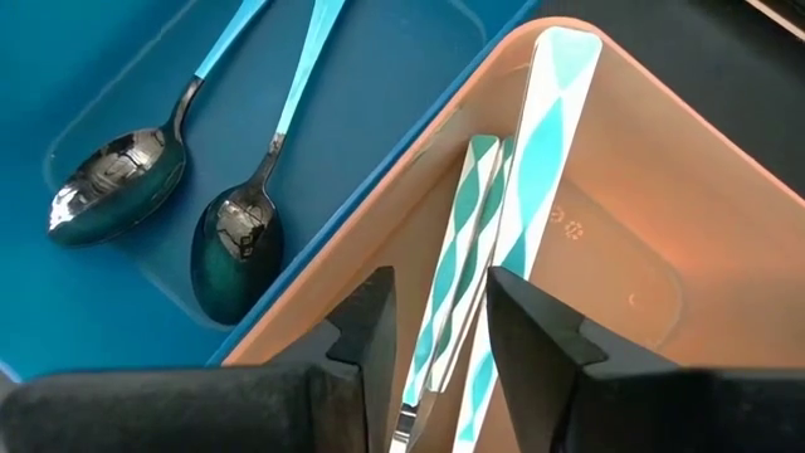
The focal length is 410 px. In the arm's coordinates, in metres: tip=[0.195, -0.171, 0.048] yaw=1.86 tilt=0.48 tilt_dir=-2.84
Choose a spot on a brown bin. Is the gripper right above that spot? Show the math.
Brown bin: pixel (630, 227)
Where the gripper would land: (431, 292)
Gap right in the picture ~ 0.080 m
Gap up in the picture ~ 0.026 m
Picture right, in the arm's axes = (cos(yaw), sin(yaw)) = (cos(1.86), sin(1.86)) = (-0.285, 0.958)
Picture up, in the arm's axes = (-sin(yaw), cos(yaw)) = (-0.958, -0.285)
Move = gap right * picture right + gap up * picture up = 0.080 * (-0.285, 0.958) + 0.026 * (-0.958, -0.285) = (-0.048, 0.069) m
Goal = tip + move = (0.195, -0.171) + (-0.048, 0.069) = (0.147, -0.102) m
Distance to move = sqrt((-0.048)**2 + 0.069**2) = 0.084 m
Lined up (within 0.02 m)? 0.084 >= 0.02, so no
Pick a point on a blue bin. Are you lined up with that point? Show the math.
Blue bin: pixel (376, 76)
Where the gripper would land: (431, 292)
Gap right in the picture ~ -0.022 m
Gap up in the picture ~ 0.088 m
Picture right, in the arm's axes = (cos(yaw), sin(yaw)) = (cos(1.86), sin(1.86)) = (-0.285, 0.958)
Picture up, in the arm's axes = (-sin(yaw), cos(yaw)) = (-0.958, -0.285)
Move = gap right * picture right + gap up * picture up = -0.022 * (-0.285, 0.958) + 0.088 * (-0.958, -0.285) = (-0.078, -0.046) m
Goal = tip + move = (0.195, -0.171) + (-0.078, -0.046) = (0.117, -0.217) m
Distance to move = sqrt((-0.078)**2 + (-0.046)**2) = 0.091 m
Lined up (within 0.02 m)? 0.091 >= 0.02, so no
